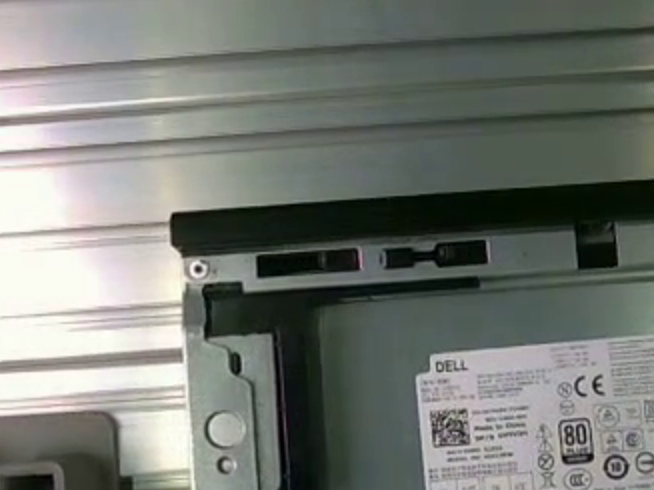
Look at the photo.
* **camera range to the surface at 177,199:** 38.6 centimetres
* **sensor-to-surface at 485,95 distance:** 38.9 centimetres
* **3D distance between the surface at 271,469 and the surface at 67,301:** 21.4 centimetres
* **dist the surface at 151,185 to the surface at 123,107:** 4.0 centimetres
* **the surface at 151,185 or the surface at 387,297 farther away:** the surface at 151,185
